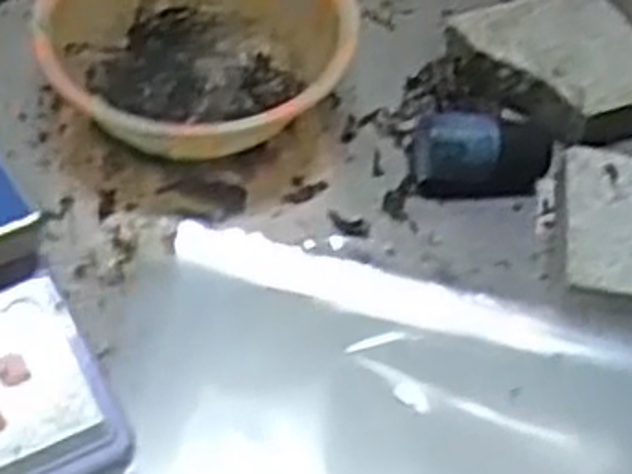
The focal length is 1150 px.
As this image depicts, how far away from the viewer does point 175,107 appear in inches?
26.79

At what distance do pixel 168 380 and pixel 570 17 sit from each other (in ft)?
1.158

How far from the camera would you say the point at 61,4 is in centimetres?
67.2

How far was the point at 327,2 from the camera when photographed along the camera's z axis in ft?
2.288

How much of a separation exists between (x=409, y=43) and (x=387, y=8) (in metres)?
0.040

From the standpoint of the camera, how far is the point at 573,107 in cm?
70.6

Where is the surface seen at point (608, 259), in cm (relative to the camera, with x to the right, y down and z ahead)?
(15.1, 1.3, 62.6)

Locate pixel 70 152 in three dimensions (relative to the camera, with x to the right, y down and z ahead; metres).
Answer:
(-0.145, -0.050, 0.674)

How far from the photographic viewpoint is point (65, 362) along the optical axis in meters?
0.497

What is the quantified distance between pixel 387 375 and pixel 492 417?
5.6 cm

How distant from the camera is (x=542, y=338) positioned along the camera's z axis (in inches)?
23.78

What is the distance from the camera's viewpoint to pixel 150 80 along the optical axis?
2.224 feet

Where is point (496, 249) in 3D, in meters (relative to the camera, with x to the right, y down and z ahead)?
(0.099, 0.008, 0.662)

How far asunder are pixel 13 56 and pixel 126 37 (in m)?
0.073

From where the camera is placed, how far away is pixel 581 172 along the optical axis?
2.193 feet

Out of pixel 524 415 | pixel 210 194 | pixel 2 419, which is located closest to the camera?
pixel 2 419

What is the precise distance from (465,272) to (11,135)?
10.83 inches

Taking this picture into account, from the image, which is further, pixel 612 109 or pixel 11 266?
pixel 612 109

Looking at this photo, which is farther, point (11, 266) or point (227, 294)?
point (227, 294)

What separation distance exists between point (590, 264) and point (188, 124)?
22.8 cm

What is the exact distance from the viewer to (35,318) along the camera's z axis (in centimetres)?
50.0

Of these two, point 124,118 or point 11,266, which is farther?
point 124,118

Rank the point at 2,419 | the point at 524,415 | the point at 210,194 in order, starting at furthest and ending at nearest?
the point at 210,194, the point at 524,415, the point at 2,419
